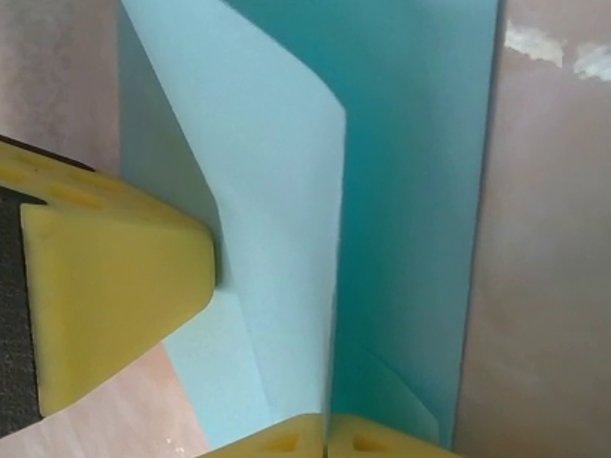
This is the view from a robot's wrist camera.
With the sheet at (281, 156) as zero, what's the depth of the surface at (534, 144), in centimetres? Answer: -2.8
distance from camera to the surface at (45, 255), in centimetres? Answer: 8.3
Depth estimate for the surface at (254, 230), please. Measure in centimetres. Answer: 11.1
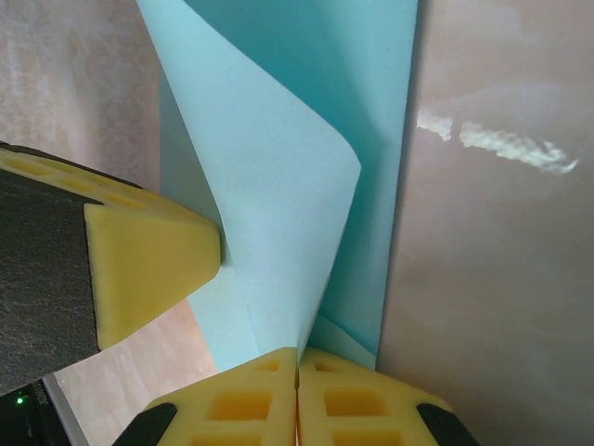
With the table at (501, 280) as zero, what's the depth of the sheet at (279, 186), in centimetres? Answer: 2.7
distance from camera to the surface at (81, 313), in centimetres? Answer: 7.2
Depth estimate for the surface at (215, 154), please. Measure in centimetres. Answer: 10.2
